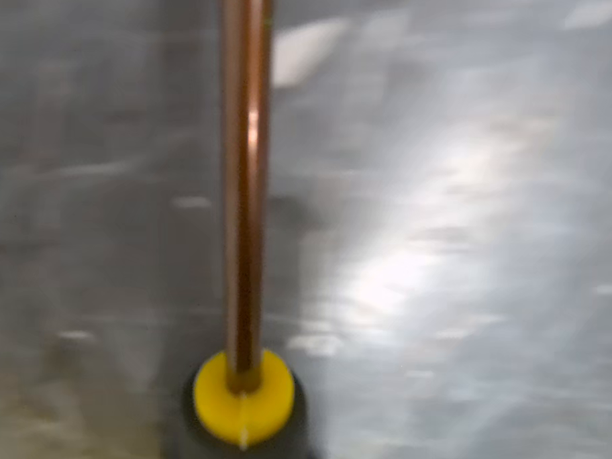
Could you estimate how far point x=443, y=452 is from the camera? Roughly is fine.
9 centimetres
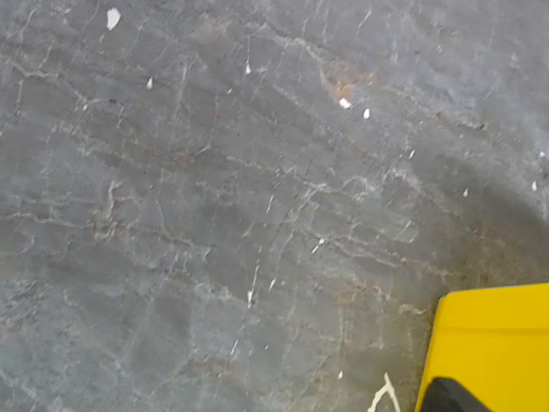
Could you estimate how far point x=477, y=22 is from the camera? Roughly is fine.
35 centimetres
